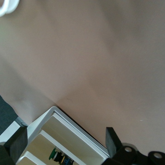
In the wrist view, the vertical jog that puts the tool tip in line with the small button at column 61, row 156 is 20 cm down.
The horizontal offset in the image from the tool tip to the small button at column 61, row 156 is 3 cm left.
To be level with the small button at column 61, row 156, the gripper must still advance 26 cm.
